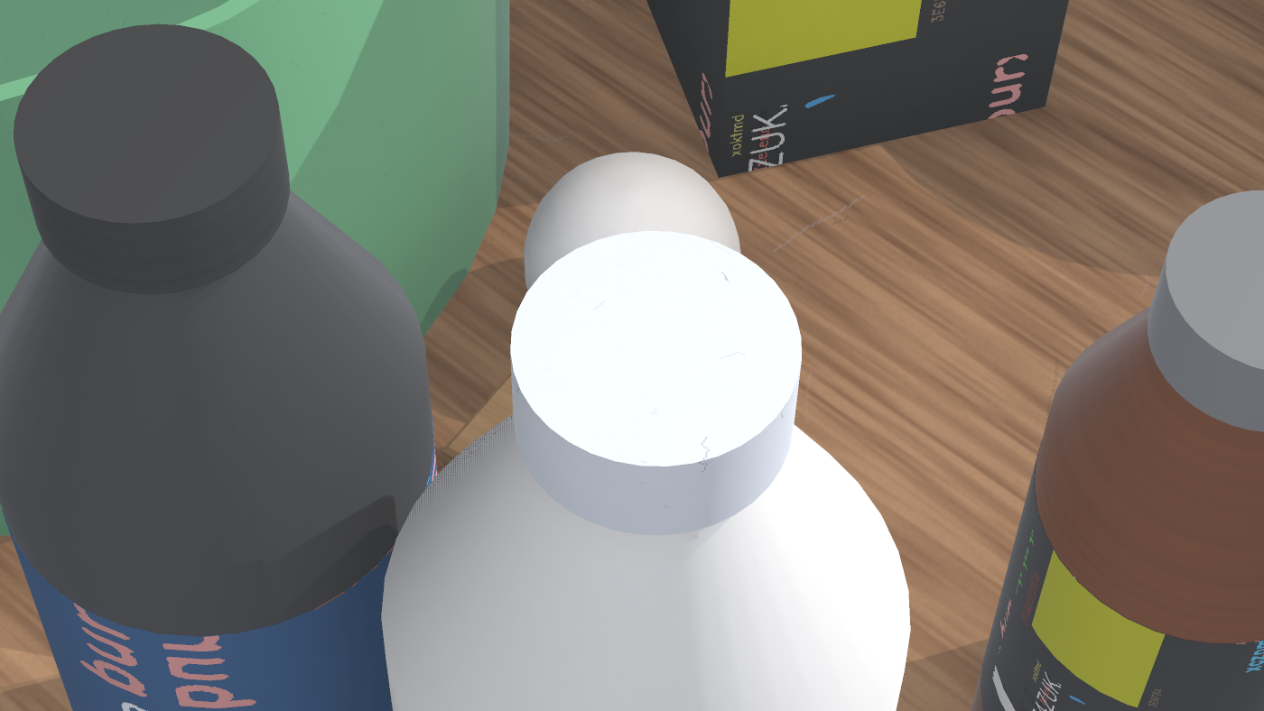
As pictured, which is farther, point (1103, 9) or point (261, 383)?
point (1103, 9)

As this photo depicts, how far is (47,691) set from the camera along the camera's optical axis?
0.428m

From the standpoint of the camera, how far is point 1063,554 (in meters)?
0.356

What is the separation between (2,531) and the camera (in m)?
0.445

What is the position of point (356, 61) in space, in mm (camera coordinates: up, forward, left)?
(46, 395, 43)

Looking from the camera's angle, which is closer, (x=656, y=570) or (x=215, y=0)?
(x=656, y=570)

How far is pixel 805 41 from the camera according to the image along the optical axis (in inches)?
18.51

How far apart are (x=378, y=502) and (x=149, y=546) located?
30 millimetres

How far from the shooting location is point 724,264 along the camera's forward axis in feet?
0.866

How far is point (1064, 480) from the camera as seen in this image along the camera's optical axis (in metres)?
0.349

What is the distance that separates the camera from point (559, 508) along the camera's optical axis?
0.878 ft

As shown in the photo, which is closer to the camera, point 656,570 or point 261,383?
point 656,570

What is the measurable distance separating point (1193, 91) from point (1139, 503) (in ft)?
0.638

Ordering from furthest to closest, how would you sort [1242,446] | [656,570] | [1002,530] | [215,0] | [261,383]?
[215,0] → [1002,530] → [1242,446] → [261,383] → [656,570]

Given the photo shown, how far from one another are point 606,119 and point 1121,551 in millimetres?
193

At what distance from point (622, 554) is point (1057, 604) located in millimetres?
118

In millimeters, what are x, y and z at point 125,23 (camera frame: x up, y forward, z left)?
(68, 513, 104)

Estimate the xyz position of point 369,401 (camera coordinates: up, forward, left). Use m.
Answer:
(-0.006, 0.314, 0.033)

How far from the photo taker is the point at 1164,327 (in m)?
0.325

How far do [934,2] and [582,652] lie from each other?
0.760ft

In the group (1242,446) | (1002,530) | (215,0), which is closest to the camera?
(1242,446)

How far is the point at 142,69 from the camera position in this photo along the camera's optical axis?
0.290m
